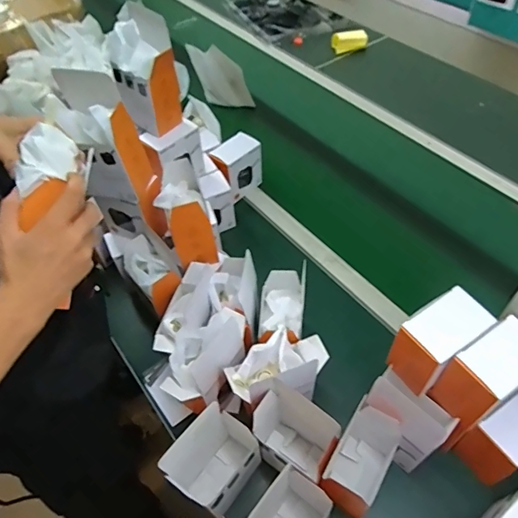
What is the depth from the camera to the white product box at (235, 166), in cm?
98.0
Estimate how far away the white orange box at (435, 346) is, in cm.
56.3
